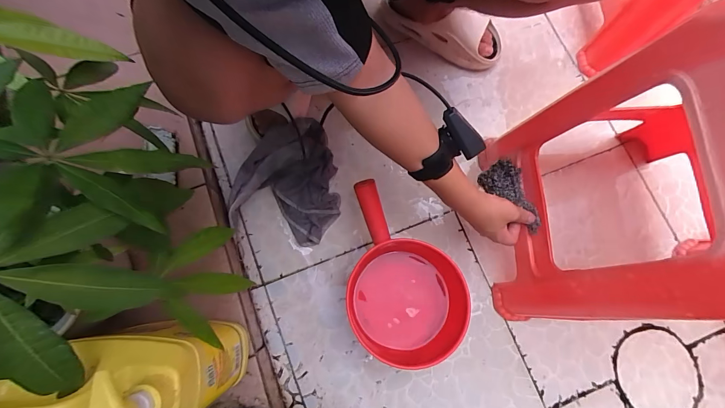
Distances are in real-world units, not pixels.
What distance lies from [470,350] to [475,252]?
18.0cm

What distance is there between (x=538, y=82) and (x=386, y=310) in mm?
588

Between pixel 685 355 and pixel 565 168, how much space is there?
1.327 feet

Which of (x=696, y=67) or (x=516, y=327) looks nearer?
(x=696, y=67)

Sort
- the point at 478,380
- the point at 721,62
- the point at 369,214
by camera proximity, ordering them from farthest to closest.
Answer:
1. the point at 478,380
2. the point at 369,214
3. the point at 721,62

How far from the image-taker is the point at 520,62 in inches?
29.81

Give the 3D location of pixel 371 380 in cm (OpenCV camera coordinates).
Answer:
(1.6, 31.7, 60.8)

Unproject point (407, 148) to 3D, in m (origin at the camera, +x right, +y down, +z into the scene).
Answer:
(0.058, -0.070, 0.430)

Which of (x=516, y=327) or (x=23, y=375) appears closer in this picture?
(x=23, y=375)

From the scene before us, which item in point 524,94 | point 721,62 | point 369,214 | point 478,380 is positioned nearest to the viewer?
point 721,62

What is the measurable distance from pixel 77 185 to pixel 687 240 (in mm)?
971

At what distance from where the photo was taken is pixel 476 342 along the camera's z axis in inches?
24.69

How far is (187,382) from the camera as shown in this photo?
1.089 feet

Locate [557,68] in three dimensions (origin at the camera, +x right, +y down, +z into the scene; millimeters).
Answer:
(432, -300, 753)

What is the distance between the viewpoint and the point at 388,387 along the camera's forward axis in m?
0.606

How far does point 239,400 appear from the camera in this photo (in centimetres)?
51.4

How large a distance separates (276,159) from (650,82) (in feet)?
1.800

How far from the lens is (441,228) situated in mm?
671

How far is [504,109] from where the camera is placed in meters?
0.728

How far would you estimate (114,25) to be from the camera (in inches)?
25.63

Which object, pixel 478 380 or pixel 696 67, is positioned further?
pixel 478 380

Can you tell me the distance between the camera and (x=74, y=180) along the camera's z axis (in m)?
0.293

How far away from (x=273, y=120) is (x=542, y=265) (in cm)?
53.5
